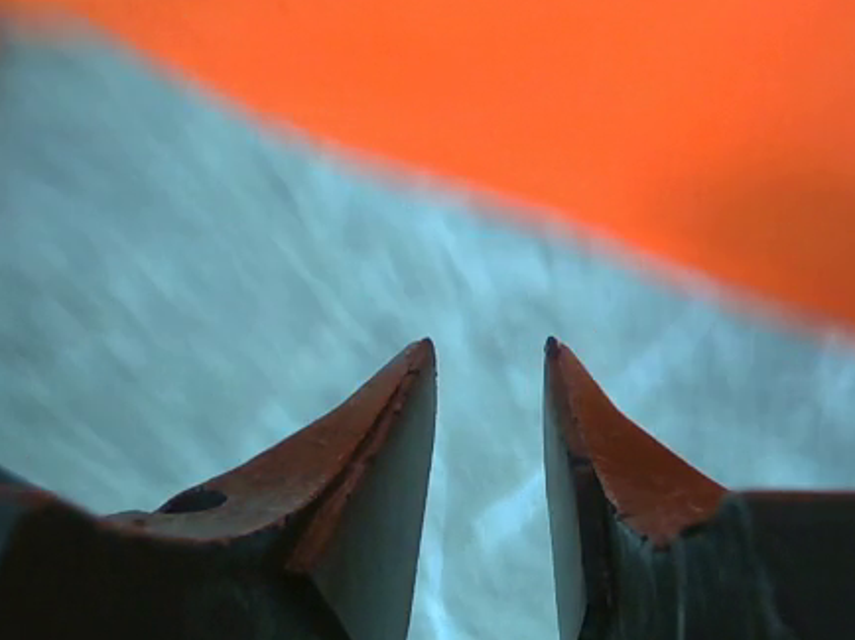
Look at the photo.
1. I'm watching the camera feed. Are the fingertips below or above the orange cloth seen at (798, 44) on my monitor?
The fingertips appear below the orange cloth seen at (798, 44) in the camera image.
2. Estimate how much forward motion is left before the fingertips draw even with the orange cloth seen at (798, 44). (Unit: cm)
6.0cm from the fingertips.
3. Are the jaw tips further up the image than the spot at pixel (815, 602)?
Yes.
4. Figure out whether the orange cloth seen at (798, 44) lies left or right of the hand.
Right.
